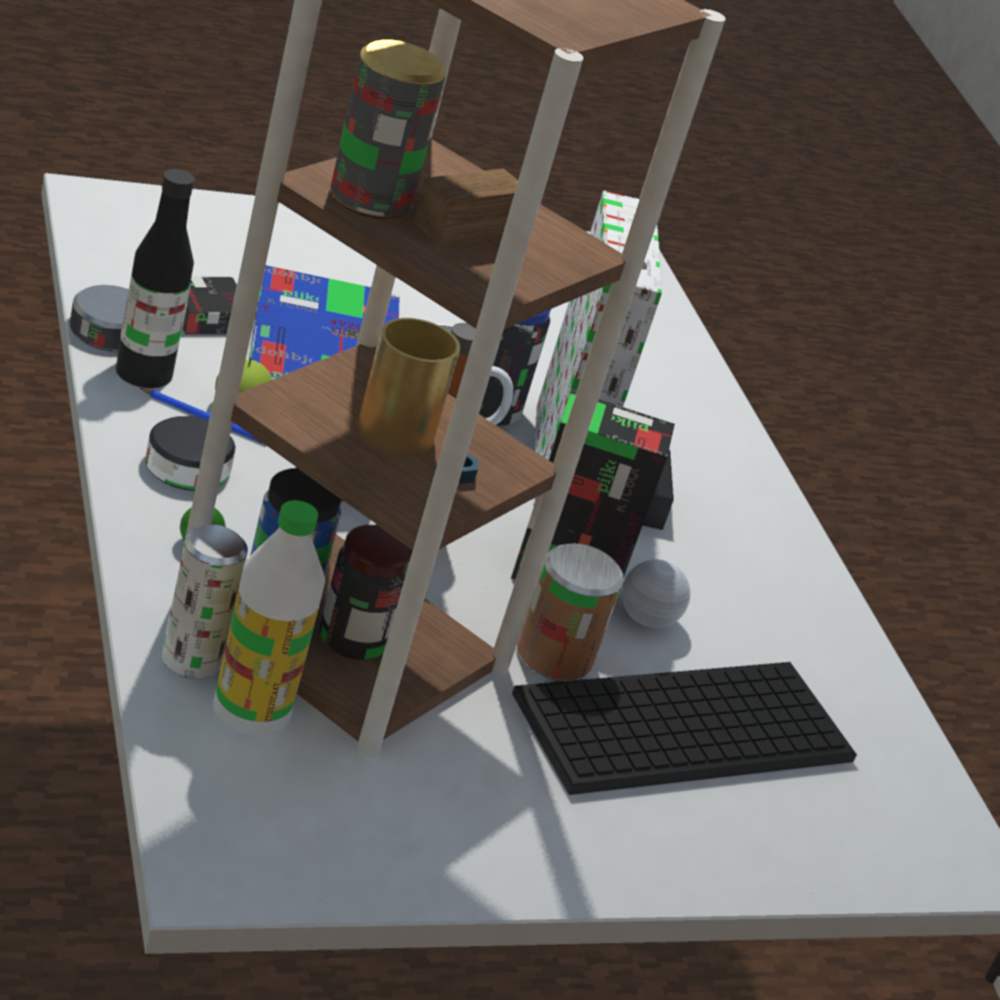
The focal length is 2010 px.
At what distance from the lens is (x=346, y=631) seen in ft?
5.773

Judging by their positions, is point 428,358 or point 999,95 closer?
point 428,358

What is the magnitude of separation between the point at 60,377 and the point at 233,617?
2138 mm

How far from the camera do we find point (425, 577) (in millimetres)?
1601

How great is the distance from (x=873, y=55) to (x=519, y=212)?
16.571ft

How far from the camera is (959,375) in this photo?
4597 millimetres

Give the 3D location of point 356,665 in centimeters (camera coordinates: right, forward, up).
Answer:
(-12.7, 177.6, -14.6)

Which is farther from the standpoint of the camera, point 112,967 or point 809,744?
point 112,967

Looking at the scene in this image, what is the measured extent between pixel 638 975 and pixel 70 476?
1323mm

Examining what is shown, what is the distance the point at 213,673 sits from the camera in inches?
68.36

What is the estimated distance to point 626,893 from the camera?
5.428ft

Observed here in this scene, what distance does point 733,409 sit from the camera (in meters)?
2.344

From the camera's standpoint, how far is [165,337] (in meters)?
2.045

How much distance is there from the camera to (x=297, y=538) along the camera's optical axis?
160.4 cm

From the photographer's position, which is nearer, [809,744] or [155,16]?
[809,744]

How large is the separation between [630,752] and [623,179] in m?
3.390

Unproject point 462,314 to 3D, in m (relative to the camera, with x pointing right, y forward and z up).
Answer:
(-0.028, 1.492, 0.138)
